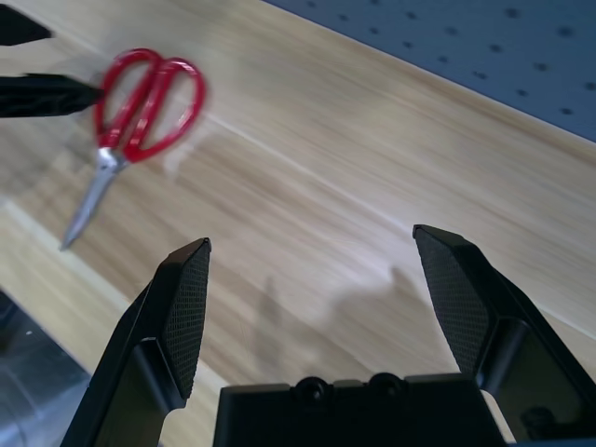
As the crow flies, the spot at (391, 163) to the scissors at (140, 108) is 19cm.
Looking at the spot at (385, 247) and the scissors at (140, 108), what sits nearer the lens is the spot at (385, 247).
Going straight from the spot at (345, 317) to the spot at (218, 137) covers 15cm.
